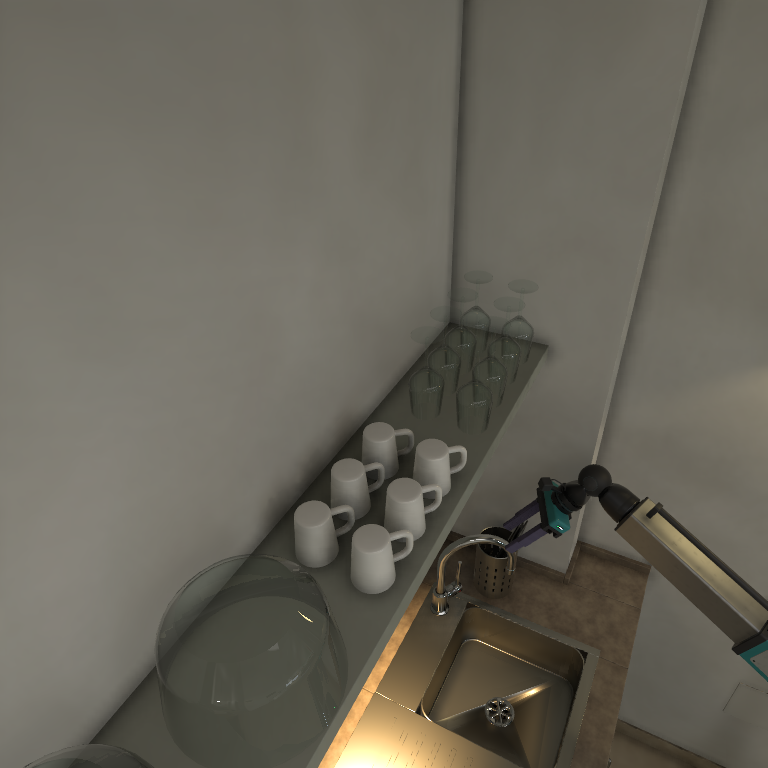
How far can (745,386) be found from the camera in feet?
4.627

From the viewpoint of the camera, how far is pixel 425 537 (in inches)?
38.65

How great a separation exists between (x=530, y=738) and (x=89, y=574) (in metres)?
1.386

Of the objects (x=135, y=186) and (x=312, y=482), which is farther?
(x=312, y=482)

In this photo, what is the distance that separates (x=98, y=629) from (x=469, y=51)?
3.729ft

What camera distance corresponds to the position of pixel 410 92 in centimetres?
104.0

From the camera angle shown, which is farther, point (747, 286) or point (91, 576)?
point (747, 286)

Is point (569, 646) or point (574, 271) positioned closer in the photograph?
point (574, 271)

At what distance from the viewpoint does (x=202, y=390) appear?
2.494ft

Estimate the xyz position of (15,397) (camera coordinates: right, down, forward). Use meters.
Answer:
(-0.323, 0.012, 0.539)

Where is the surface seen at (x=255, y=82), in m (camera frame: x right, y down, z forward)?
(-0.147, -0.345, 0.704)

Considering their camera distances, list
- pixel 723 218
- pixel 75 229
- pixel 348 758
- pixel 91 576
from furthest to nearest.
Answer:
pixel 348 758 → pixel 723 218 → pixel 91 576 → pixel 75 229

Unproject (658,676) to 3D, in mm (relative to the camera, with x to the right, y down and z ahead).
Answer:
(926, 987, 2077)

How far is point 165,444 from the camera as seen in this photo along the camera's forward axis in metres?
0.726

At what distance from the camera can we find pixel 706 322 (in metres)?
1.375

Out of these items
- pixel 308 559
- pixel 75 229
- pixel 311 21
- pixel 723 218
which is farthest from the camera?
pixel 723 218

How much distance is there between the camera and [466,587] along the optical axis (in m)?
1.819

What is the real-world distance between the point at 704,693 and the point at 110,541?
207.4 cm

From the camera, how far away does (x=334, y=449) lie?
1.135 m

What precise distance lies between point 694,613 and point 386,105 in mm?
1705

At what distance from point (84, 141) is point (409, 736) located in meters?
1.456

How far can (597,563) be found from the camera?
6.155ft

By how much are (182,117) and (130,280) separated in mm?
173
